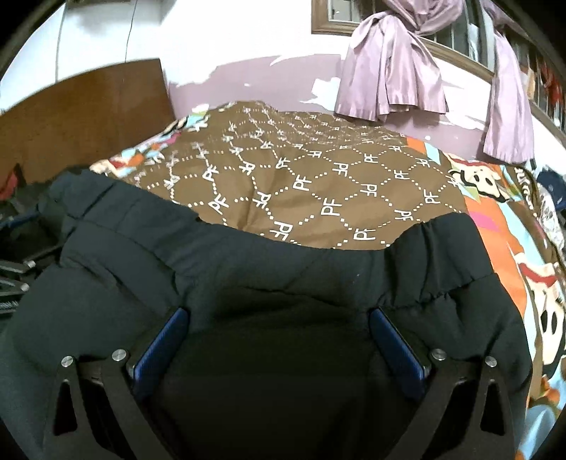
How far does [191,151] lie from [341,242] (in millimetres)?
364

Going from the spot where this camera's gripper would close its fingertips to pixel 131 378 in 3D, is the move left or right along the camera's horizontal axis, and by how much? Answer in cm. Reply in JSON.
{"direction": "left", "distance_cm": 5.2}

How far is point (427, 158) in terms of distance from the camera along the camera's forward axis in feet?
1.08

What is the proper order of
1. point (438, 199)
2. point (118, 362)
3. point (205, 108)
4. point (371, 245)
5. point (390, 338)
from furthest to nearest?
point (205, 108), point (438, 199), point (371, 245), point (390, 338), point (118, 362)

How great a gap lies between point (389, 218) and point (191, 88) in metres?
1.27

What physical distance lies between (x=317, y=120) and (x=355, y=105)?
0.21 metres

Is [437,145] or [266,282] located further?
[437,145]

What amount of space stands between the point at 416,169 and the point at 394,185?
73mm

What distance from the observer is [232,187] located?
325 millimetres

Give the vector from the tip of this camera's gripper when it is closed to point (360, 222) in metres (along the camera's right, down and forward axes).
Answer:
(0.103, -0.068, 0.136)

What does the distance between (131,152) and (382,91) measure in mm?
990

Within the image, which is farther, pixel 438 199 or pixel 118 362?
pixel 438 199

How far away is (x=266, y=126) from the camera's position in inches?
24.24

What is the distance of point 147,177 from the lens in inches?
13.33

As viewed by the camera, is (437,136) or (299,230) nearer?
(299,230)

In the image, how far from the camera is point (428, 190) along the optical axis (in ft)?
0.91

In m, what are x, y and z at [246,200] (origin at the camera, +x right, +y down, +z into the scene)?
(-0.050, -0.069, 0.320)

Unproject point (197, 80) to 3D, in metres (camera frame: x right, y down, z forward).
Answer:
(-0.459, -0.926, 0.879)

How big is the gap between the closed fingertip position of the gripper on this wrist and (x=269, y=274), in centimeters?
2.3

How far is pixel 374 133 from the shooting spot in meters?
0.59

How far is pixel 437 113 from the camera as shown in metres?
0.61

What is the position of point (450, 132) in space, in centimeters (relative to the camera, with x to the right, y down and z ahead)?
(78.9, -53.2, 66.4)

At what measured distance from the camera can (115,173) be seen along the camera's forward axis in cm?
51.0

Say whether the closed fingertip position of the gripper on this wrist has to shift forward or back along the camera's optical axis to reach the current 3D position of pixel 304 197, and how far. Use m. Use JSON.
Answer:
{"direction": "forward", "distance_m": 0.182}

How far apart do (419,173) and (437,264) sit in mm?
270

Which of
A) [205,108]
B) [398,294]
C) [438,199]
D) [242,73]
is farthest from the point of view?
[205,108]

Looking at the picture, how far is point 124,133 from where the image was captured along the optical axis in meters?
0.75
